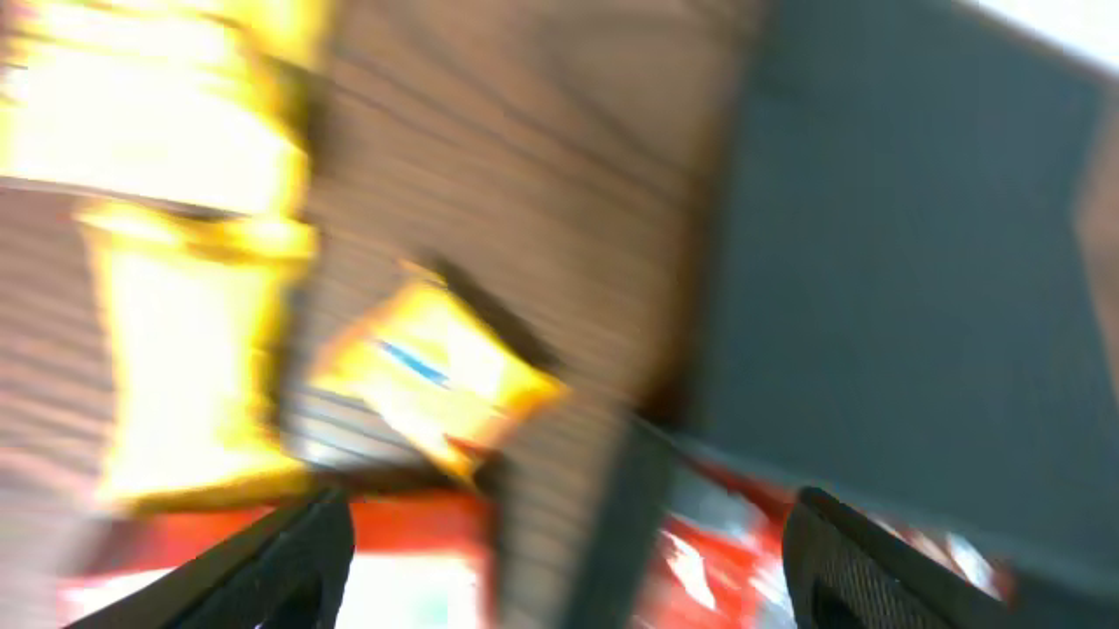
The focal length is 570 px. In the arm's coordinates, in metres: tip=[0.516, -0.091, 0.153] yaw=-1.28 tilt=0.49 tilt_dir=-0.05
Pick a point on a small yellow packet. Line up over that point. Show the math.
Small yellow packet: pixel (417, 359)
Where the gripper would land: (501, 399)
Offset right in the image: about -0.033 m
Offset up in the image: about 0.016 m
Image right, in the arm's axes = (cos(yaw), sin(yaw)) = (cos(-1.28), sin(-1.28)) = (0.287, -0.958)
Image up, in the arm's axes = (-sin(yaw), cos(yaw)) = (0.958, 0.287)
Move = offset right * image right + offset up * image up = -0.033 * (0.287, -0.958) + 0.016 * (0.958, 0.287) = (0.006, 0.036) m
New position = tip + move = (0.516, -0.091) + (0.006, 0.036) = (0.522, -0.055) m
Length of the move = sqrt(0.006^2 + 0.036^2) = 0.036 m
Lined up already (within 0.02 m)? 0.036 >= 0.02, so no
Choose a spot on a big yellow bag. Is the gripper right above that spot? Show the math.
Big yellow bag: pixel (196, 276)
Where the gripper would land: (501, 399)
Offset right in the image: about -0.110 m
Offset up in the image: about 0.047 m
Image right, in the arm's axes = (cos(yaw), sin(yaw)) = (cos(-1.28), sin(-1.28)) = (0.287, -0.958)
Image up, in the arm's axes = (-sin(yaw), cos(yaw)) = (0.958, 0.287)
Move = offset right * image right + offset up * image up = -0.110 * (0.287, -0.958) + 0.047 * (0.958, 0.287) = (0.013, 0.119) m
New position = tip + move = (0.516, -0.091) + (0.013, 0.119) = (0.529, 0.028) m
Length of the move = sqrt(0.013^2 + 0.119^2) = 0.120 m
Lined up (within 0.02 m)? 0.120 >= 0.02, so no
